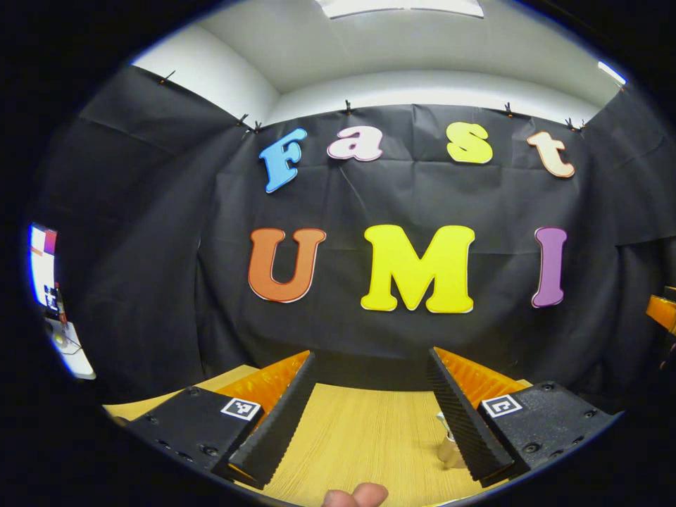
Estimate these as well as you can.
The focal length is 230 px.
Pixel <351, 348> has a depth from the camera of 590 millimeters.
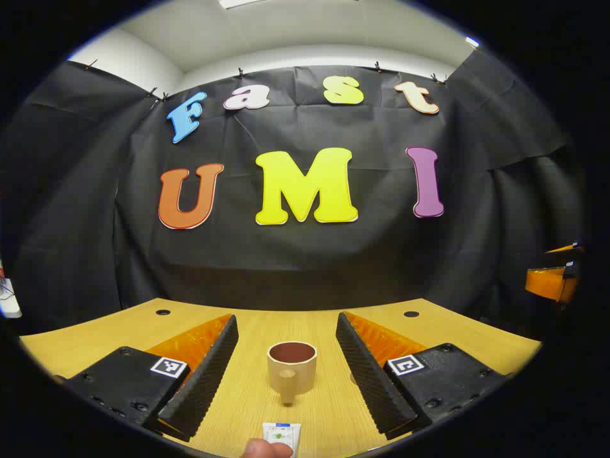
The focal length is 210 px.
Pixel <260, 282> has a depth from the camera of 661 millimeters.
